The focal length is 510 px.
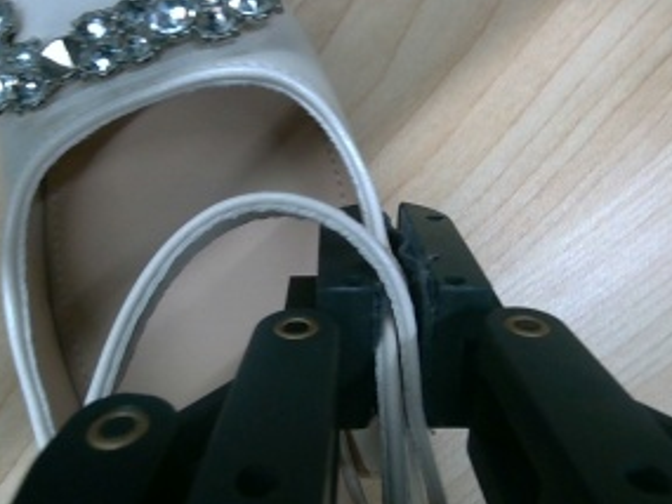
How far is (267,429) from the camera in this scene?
0.190 ft

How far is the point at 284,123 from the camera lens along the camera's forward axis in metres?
0.13

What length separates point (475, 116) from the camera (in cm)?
12.9

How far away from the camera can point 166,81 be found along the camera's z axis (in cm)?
8.3

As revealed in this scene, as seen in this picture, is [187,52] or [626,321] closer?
[187,52]

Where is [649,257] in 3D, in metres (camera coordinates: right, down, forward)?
(0.079, 0.001, 0.126)

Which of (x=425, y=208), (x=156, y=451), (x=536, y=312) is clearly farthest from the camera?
(x=425, y=208)

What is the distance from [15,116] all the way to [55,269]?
0.162ft

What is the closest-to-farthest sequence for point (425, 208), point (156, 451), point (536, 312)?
point (156, 451) < point (536, 312) < point (425, 208)

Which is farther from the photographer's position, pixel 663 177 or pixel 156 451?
pixel 663 177

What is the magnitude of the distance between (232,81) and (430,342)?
2.09 inches

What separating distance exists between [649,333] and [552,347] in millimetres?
71

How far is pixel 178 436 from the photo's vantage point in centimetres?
6.1

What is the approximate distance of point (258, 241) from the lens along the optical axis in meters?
0.13

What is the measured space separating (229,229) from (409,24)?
6.9 cm

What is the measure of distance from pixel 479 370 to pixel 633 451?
0.085 ft

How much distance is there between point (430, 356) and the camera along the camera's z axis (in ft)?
0.27

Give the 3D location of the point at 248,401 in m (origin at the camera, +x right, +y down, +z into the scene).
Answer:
(-0.011, 0.018, 0.062)

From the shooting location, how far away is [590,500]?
48mm

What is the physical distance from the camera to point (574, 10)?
5.13 inches

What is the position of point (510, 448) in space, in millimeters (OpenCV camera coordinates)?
(24, 27, 68)

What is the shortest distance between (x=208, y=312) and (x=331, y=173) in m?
0.05
